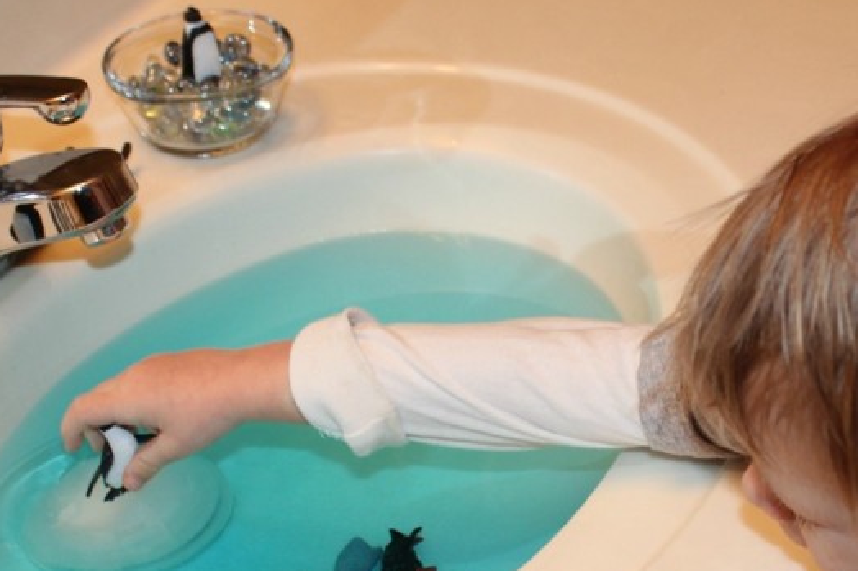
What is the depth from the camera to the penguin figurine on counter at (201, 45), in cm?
86.1
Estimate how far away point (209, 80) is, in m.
0.881
